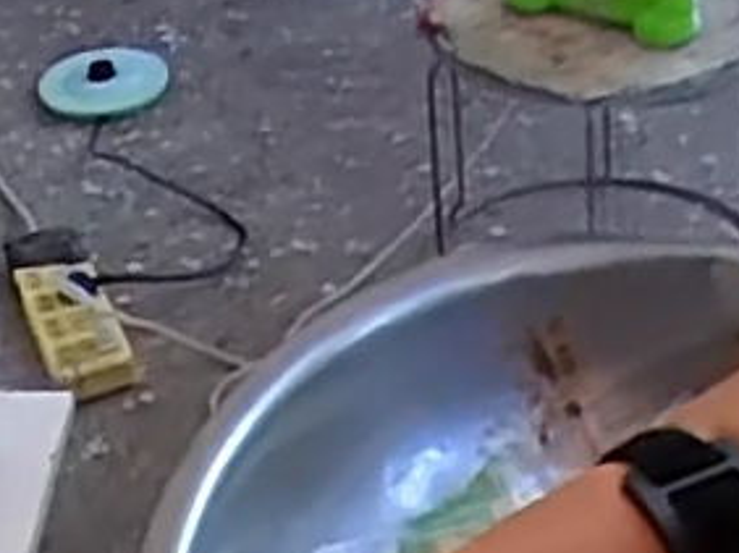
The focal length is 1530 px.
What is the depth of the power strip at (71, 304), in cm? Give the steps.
Endpoints: (34, 230), (104, 396)
Real span ≈ 16.8 cm
Span in pixels = √((104 - 34)² + (396 - 230)²) = 180 px
Depth = focal length × real span / span in pixels = 1530 × 16.8 / 180 = 142.8 cm
